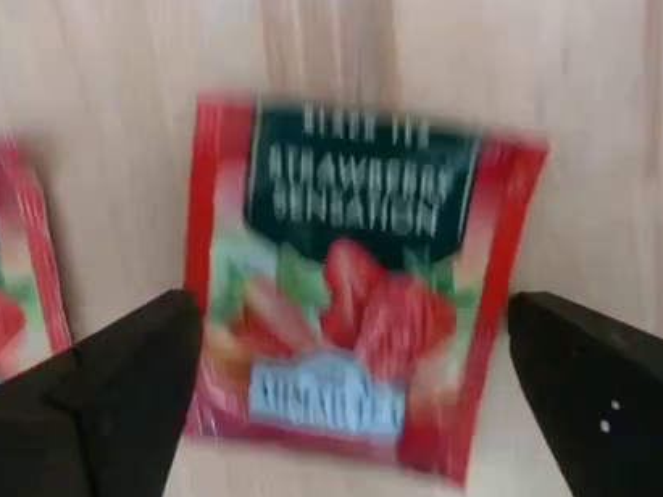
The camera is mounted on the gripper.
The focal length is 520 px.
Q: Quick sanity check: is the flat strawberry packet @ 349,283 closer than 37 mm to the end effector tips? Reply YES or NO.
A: YES
